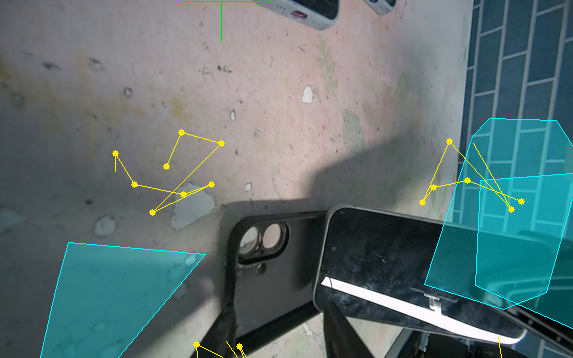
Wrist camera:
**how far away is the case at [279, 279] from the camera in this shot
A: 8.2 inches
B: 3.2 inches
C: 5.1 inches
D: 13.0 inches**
C

